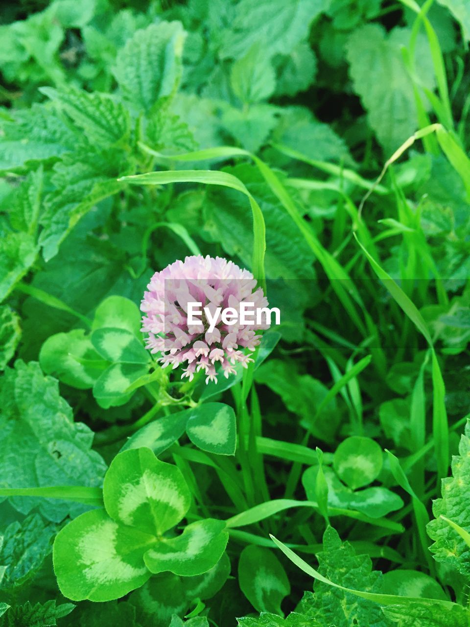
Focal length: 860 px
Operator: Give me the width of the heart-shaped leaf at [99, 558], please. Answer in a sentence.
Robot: Edge to edge, the heart-shaped leaf at [99, 558] spans 0.019 meters.
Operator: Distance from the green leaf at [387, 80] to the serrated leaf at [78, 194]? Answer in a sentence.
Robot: The serrated leaf at [78, 194] and the green leaf at [387, 80] are 0.137 meters apart.
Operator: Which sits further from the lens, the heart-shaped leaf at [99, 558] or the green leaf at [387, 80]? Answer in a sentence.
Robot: Comparing the green leaf at [387, 80] with the heart-shaped leaf at [99, 558], the object at greater depth is the green leaf.
